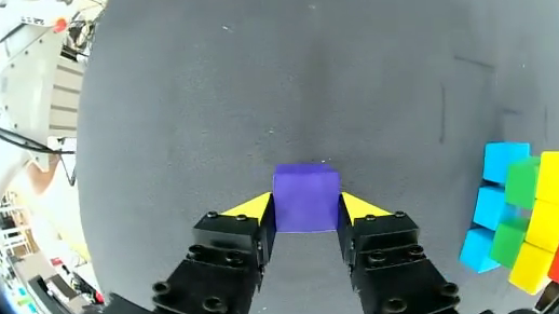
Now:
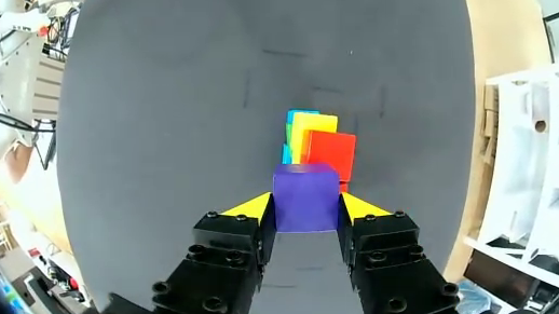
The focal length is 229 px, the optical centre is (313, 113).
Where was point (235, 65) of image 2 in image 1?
[424, 74]
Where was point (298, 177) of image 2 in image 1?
moved
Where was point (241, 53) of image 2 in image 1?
[428, 56]
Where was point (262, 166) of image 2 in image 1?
[455, 223]
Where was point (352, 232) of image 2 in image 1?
on the gripper
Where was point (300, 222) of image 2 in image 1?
moved
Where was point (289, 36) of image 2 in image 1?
[475, 39]
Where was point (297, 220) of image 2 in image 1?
moved
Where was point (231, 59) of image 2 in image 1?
[416, 65]
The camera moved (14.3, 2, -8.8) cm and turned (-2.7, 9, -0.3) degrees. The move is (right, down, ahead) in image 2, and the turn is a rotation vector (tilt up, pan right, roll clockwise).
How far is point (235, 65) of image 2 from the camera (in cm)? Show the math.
Match in image 1: (424, 74)
Lens distortion: too large to triangulate
Depth by eye: about 24.5 cm
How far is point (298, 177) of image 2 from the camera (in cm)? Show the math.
Match in image 1: it moved, so can't triangulate
Depth by eye: about 10.8 cm
